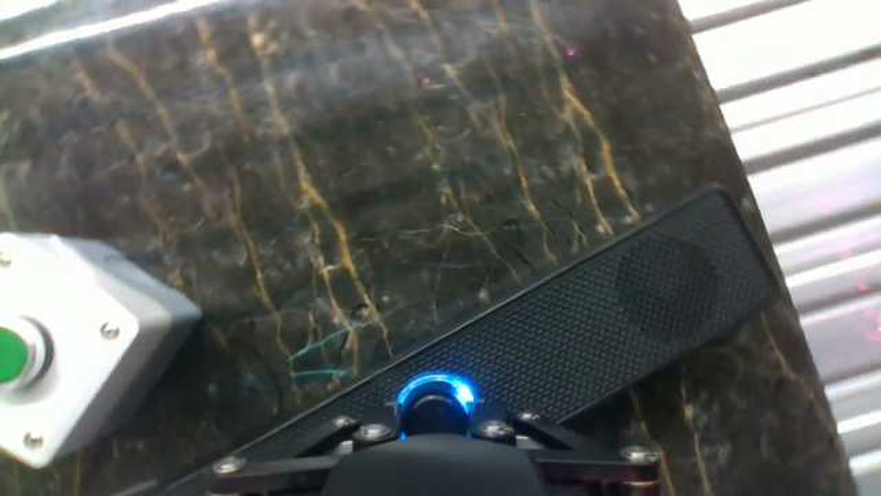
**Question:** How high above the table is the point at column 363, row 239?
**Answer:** Its height is 0.000 m.

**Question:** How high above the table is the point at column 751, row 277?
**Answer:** Its height is 0.056 m.

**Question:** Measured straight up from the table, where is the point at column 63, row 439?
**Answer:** It's 0.069 m up.

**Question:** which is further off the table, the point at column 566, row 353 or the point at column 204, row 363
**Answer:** It's the point at column 566, row 353.

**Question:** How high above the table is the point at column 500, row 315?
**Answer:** It's 0.055 m up.

